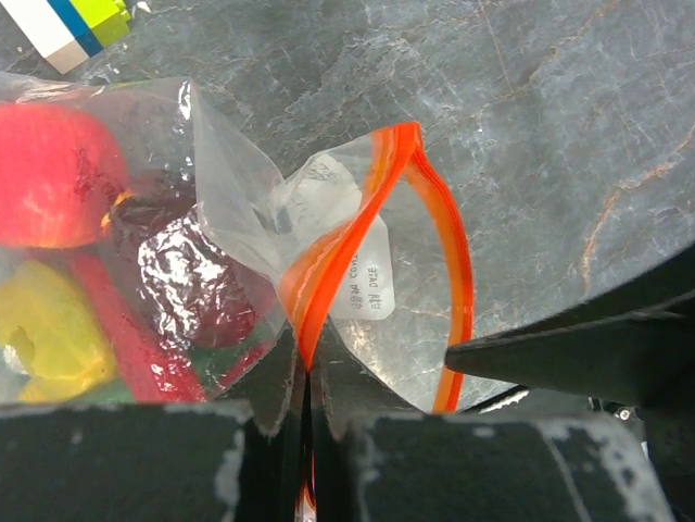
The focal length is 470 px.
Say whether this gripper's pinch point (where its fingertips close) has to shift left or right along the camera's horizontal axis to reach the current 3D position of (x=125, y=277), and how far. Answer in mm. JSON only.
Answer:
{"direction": "left", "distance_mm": 99}

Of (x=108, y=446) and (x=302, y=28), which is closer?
(x=108, y=446)

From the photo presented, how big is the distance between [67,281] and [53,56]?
0.403 ft

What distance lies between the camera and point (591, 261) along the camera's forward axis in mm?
379

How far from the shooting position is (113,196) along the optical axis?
0.734 ft

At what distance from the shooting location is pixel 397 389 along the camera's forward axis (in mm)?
344

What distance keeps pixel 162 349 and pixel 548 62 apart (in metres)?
0.33

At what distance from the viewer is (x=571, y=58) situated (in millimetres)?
358

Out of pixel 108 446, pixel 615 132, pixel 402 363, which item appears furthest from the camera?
pixel 615 132

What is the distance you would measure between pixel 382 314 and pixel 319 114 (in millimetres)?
141

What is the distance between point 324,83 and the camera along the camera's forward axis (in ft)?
1.01

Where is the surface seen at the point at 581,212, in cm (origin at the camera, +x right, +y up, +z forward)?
(17.9, 3.7, 37.3)

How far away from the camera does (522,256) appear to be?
36.2cm

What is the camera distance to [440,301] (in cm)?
34.6

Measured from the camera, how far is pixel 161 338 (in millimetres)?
230

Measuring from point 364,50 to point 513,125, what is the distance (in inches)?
4.81

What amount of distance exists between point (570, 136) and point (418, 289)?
165 mm

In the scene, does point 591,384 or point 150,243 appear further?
point 150,243

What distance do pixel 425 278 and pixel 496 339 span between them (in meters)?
0.16

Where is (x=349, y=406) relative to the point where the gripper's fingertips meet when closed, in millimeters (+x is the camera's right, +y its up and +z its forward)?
(12, -5, -70)

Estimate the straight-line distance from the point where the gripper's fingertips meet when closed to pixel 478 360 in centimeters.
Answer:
8.2

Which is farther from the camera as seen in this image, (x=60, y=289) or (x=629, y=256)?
(x=629, y=256)

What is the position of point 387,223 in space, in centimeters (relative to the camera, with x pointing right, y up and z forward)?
(2.7, 2.6, 33.0)

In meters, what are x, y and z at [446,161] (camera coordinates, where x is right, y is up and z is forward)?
(0.070, 0.070, 0.338)

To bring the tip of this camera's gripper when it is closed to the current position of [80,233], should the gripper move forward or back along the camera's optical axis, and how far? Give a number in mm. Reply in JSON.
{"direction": "forward", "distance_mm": 71}

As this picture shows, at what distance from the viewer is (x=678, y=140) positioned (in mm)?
392

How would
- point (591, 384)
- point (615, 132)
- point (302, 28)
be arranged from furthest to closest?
1. point (615, 132)
2. point (302, 28)
3. point (591, 384)
